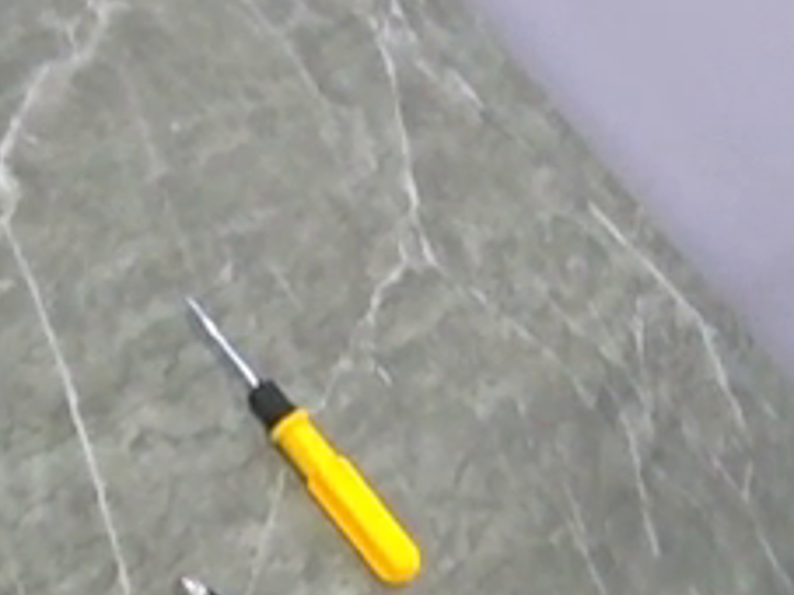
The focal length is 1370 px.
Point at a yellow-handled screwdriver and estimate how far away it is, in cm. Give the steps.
Position in the image: (351, 502)
Opposite edges: (187, 299), (412, 580)
Span in the image = sqrt((412 - 187)^2 + (580 - 299)^2) = 360 px
Physical span: about 15.4 cm
Depth = focal length * physical span / span in the image = 1370 * 15.4 / 360 = 58.6 cm
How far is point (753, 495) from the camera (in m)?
0.705
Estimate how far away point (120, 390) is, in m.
0.547
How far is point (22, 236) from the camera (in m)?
0.563
